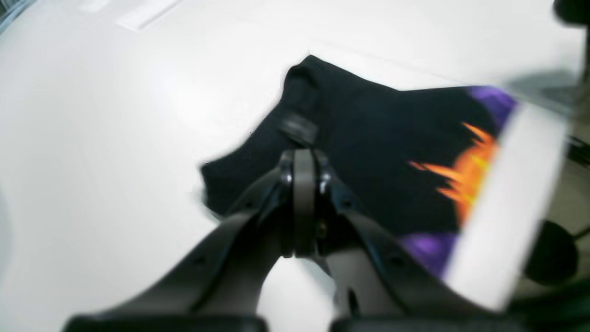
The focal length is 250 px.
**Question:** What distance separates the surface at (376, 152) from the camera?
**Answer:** 24.3 cm

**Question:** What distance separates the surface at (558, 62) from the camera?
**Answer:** 26.3 cm

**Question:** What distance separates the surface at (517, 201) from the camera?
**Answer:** 20.6 cm

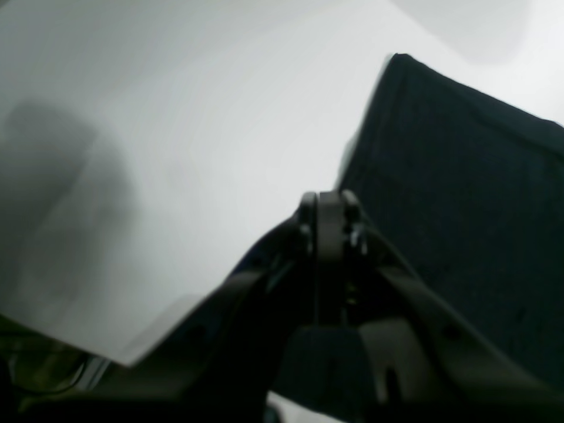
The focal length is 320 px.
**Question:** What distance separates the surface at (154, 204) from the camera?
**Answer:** 27.4 cm

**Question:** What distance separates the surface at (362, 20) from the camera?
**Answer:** 33.1 cm

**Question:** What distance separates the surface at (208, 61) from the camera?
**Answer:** 31.0 cm

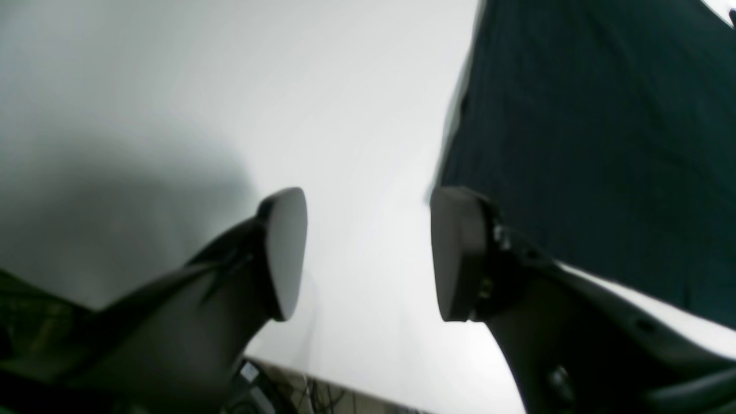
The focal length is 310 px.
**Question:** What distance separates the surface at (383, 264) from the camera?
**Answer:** 22.2 cm

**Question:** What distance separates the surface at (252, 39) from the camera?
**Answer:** 22.8 cm

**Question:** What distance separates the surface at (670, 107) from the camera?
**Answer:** 29.9 cm

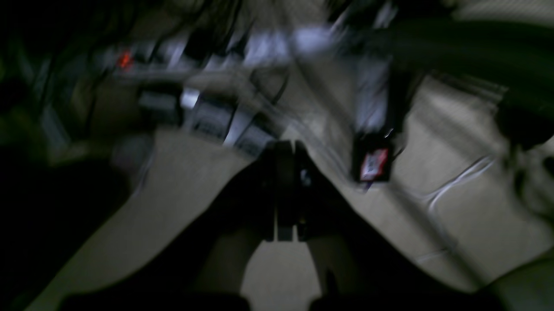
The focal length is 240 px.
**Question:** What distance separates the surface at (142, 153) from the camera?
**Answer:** 63.6 cm

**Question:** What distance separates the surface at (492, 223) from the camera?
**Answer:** 76.7 cm

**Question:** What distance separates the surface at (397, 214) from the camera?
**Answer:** 78.1 cm

